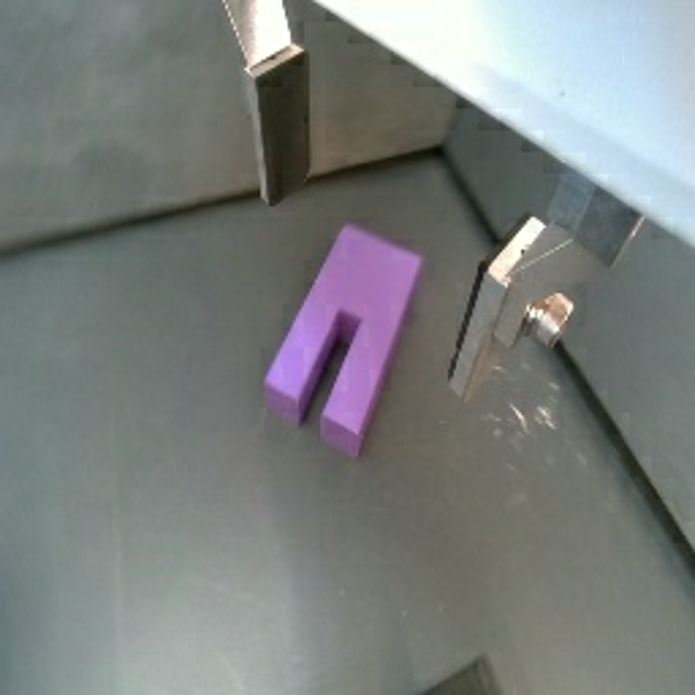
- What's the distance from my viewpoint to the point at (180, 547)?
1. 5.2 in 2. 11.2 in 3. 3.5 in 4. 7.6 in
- 4
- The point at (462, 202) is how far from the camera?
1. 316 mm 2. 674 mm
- 1
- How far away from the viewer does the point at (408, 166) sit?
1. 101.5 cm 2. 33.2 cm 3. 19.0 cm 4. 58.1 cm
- 2
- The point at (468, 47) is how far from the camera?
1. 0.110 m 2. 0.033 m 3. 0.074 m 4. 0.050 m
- 3
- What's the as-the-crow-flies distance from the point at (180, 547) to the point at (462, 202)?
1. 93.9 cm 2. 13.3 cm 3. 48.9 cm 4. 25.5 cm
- 4
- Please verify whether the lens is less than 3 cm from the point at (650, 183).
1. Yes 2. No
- 2
